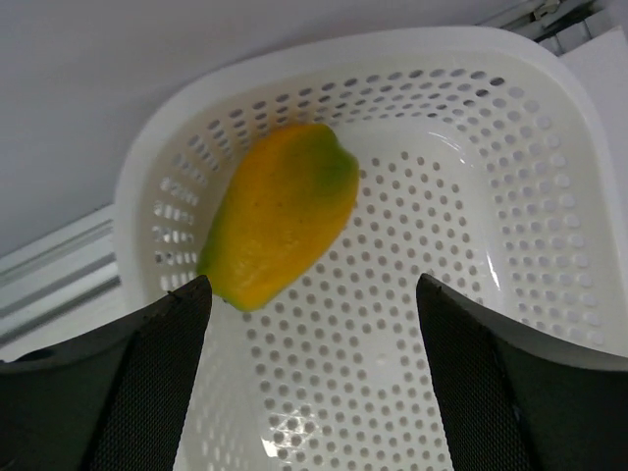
I need to move sideways to line up with the mango at <288, 200>, and the move is 1 centimetre left.
The fingertips would draw even with the mango at <288, 200> after a forward move of 5 centimetres.
